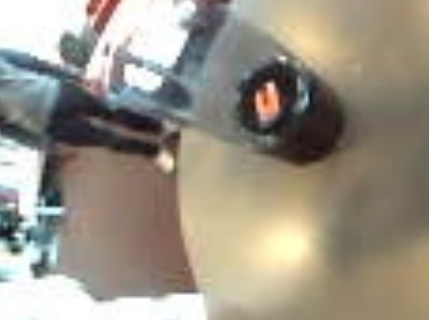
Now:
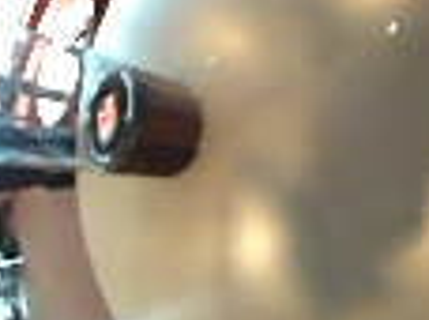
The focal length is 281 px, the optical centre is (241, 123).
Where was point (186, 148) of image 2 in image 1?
[325, 143]
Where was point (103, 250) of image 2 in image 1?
[202, 219]
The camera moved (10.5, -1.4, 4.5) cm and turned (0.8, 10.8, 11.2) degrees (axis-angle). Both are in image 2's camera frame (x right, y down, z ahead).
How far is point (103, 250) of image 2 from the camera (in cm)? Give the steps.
In image 1: (202, 219)
Lens distortion: too large to triangulate
Estimated depth ~ 40.7 cm
